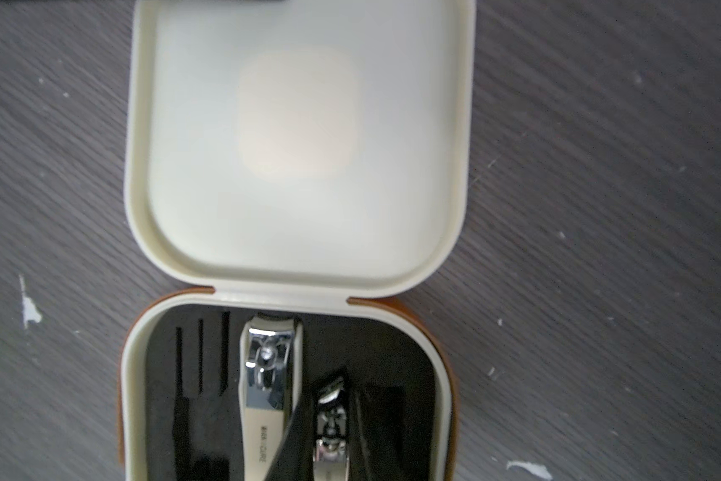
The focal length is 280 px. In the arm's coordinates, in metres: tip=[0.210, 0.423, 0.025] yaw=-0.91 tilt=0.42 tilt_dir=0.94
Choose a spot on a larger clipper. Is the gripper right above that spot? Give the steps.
Larger clipper: pixel (264, 383)
Going straight down, the gripper lands at: (344, 404)
Error right in the picture: about -0.025 m
Error up in the picture: about 0.008 m
Picture right, in the arm's axes = (cos(yaw), sin(yaw)) = (cos(-0.91), sin(-0.91)) = (0.614, -0.790)
Picture up, in the arm's axes = (-sin(yaw), cos(yaw)) = (0.790, 0.614)
Move = error right * picture right + error up * picture up = -0.025 * (0.614, -0.790) + 0.008 * (0.790, 0.614) = (-0.009, 0.025) m
Goal = tip + move = (0.210, 0.423) + (-0.009, 0.025) = (0.201, 0.448) m
Length of the move = sqrt((-0.009)^2 + 0.025^2) = 0.027 m
Lined up (within 0.02 m)? 0.027 >= 0.02, so no
